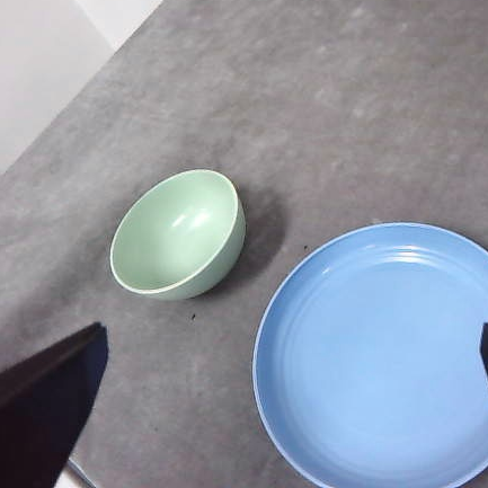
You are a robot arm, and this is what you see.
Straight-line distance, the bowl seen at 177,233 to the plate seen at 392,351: 268mm.
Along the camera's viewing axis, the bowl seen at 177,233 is 536mm out.
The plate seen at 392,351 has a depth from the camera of 371mm.
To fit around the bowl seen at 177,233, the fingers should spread 132mm.
